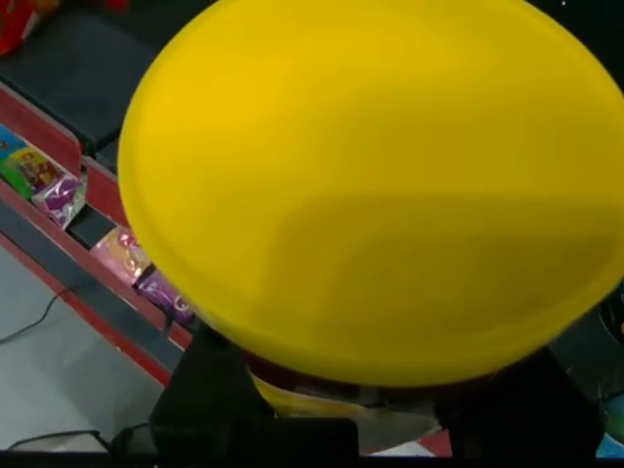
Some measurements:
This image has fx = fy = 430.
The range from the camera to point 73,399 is 1.092 m.
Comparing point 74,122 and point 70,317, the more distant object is point 70,317.
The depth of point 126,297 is 0.783 m.
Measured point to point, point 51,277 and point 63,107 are 0.897 m apart.
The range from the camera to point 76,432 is 1.075 m.
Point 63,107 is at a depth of 0.431 m.
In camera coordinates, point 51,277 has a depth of 1.170 m.
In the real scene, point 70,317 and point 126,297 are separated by 0.520 m, point to point.
